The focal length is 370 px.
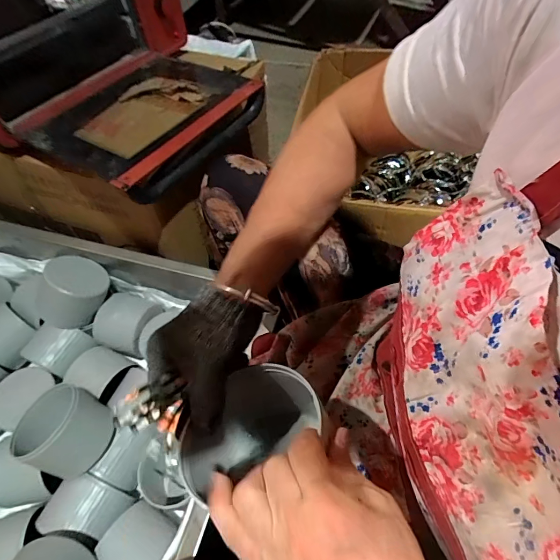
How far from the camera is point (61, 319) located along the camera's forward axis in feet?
2.24

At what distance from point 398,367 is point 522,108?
0.18 meters

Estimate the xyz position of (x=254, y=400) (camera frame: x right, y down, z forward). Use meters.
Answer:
(-0.023, 0.108, 0.336)

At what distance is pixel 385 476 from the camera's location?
1.076ft

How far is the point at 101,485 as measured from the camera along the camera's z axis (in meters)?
0.52

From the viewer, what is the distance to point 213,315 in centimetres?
28.0

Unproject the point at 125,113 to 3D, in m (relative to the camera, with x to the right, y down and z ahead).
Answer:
(-0.275, -0.297, 0.666)

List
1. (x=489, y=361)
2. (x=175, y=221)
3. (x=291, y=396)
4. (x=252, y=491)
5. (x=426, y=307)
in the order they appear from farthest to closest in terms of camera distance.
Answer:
1. (x=175, y=221)
2. (x=291, y=396)
3. (x=426, y=307)
4. (x=252, y=491)
5. (x=489, y=361)

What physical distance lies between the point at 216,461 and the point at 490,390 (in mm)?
225

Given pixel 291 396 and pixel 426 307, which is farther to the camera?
pixel 291 396

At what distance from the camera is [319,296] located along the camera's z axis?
42.1 centimetres

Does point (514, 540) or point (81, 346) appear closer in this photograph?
point (514, 540)

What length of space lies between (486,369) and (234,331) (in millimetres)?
167

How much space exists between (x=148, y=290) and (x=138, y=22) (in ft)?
1.76

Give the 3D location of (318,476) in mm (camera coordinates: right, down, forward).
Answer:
(21, 107, 203)

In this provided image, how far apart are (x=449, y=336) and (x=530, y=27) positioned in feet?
0.53

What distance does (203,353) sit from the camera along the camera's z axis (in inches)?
10.78

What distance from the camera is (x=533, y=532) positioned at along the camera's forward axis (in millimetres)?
176

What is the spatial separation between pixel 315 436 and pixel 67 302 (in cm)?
61.8

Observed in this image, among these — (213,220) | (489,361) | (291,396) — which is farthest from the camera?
(213,220)

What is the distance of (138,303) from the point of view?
2.358ft

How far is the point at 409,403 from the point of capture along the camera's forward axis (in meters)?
0.25

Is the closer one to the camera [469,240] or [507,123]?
[507,123]
